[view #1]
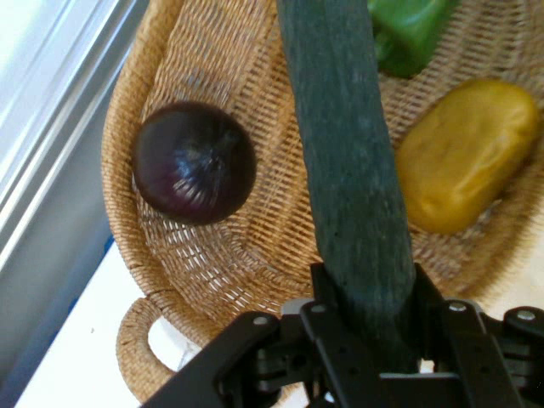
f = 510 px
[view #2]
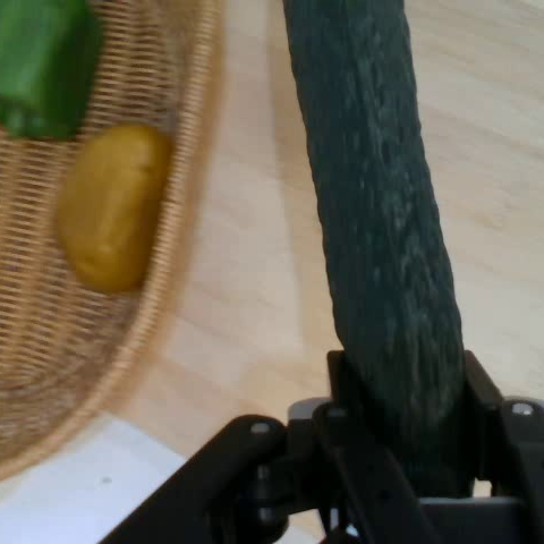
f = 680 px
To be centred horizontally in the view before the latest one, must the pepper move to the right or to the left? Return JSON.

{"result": "left"}

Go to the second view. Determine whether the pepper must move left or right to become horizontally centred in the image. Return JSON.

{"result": "right"}

